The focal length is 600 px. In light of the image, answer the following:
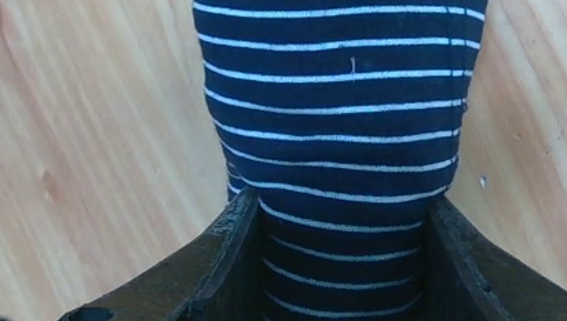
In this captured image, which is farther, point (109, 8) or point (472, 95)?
point (109, 8)

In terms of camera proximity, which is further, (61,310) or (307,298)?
(61,310)

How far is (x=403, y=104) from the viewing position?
4.75 inches

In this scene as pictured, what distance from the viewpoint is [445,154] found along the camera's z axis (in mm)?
124

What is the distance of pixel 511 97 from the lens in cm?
13.0

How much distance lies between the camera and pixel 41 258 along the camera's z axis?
0.18 meters

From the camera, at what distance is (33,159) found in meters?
0.18

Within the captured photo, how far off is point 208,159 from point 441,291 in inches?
2.98

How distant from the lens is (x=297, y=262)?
0.13 metres

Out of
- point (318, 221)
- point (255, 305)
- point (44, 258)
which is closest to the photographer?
point (255, 305)

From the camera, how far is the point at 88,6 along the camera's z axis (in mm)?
160

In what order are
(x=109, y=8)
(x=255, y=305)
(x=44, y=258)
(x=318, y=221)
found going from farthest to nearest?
1. (x=44, y=258)
2. (x=109, y=8)
3. (x=318, y=221)
4. (x=255, y=305)

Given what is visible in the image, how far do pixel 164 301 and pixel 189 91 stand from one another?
8.1 centimetres

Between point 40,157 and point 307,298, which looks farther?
point 40,157

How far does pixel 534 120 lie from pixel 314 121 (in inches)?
1.99

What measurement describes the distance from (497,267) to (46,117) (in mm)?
130

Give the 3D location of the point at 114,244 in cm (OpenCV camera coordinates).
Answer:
(-4.6, 2.3, 17.3)

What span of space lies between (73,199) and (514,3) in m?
0.13

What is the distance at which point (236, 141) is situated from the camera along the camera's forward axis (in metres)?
0.13

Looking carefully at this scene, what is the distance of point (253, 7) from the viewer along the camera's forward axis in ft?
0.41

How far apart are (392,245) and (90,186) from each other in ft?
0.29

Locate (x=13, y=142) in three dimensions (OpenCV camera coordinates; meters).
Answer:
(-0.076, -0.005, 0.177)

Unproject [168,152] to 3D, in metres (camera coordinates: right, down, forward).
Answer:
(-0.030, -0.002, 0.161)
